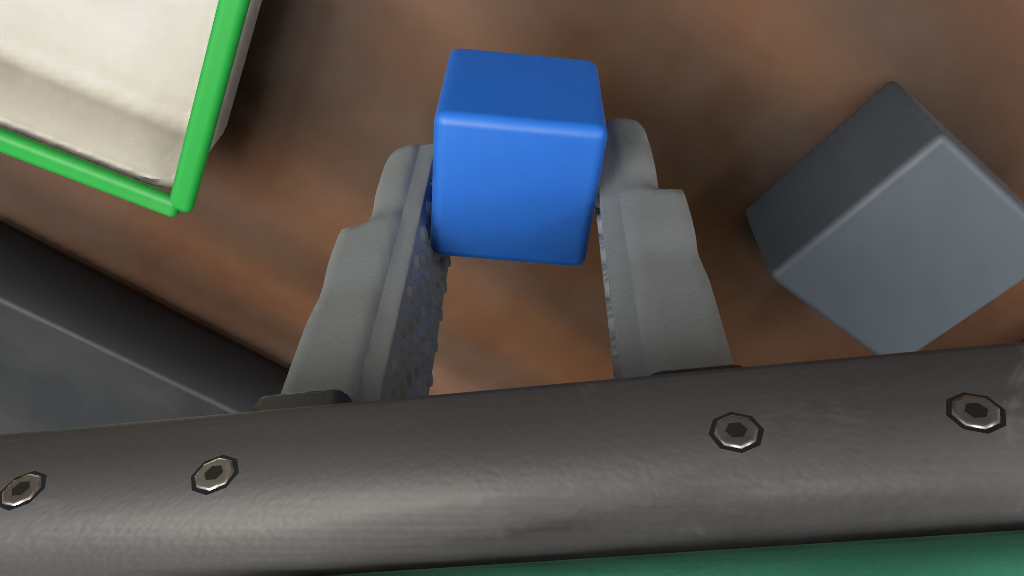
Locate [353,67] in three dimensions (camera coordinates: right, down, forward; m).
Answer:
(-0.042, -0.058, 0.207)

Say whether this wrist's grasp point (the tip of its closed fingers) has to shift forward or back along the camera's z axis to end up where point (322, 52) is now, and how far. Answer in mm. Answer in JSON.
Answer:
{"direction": "forward", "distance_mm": 42}

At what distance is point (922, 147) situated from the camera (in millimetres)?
181

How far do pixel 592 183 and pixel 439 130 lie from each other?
0.03 meters

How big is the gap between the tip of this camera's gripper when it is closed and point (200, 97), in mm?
75

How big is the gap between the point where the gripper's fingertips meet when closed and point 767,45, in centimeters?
8.3

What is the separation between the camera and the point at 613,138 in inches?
5.78

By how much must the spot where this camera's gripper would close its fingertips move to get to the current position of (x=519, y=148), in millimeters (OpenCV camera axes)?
(0, 1, -37)

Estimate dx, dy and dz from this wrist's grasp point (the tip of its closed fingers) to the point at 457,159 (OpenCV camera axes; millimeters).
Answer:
(-10, 3, -36)

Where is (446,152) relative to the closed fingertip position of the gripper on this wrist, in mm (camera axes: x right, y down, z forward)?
(-12, 2, -36)

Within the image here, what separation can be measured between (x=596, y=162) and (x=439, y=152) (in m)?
0.03

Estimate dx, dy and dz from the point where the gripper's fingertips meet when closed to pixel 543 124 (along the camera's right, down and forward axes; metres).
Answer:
(0.003, -0.002, -0.039)

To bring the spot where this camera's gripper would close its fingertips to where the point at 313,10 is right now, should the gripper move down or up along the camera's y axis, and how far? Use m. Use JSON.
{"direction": "up", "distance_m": 0.047}

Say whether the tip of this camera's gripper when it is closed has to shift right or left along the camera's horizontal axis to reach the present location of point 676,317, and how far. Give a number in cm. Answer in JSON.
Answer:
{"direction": "right", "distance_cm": 2.0}

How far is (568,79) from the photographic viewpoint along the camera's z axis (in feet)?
0.45

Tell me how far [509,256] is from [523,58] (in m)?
0.04

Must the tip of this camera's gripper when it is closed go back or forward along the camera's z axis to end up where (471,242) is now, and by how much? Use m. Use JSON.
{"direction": "back", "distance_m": 0.026}

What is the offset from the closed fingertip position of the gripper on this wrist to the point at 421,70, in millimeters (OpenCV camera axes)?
(-26, -34, 44)

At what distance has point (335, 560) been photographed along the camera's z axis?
6.7cm

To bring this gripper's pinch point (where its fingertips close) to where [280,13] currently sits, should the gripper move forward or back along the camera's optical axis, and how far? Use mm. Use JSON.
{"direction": "forward", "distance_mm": 36}
